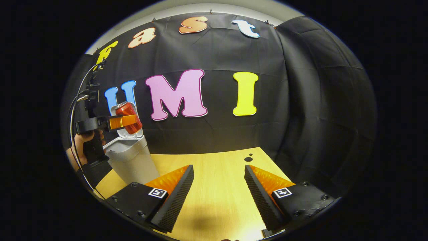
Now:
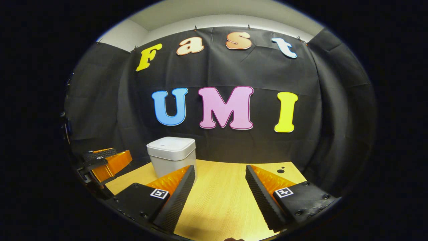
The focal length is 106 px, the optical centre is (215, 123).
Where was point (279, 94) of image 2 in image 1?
[235, 74]
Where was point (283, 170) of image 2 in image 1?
[251, 157]
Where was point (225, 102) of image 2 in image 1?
[174, 89]
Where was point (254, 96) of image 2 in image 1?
[206, 78]
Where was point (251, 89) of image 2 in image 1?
[202, 71]
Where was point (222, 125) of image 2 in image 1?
[174, 114]
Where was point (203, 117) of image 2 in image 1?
[153, 108]
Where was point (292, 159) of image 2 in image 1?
[259, 144]
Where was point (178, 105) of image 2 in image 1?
[128, 100]
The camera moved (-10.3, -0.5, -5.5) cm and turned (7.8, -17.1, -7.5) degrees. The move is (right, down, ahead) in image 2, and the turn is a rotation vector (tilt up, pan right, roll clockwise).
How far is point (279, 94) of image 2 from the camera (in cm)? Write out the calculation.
Match in image 1: (235, 74)
Lens distortion: too large to triangulate
Depth by eye ≈ 62.0 cm
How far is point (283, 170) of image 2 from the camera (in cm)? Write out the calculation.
Match in image 1: (251, 157)
Lens distortion: too large to triangulate
Depth by eye ≈ 59.4 cm
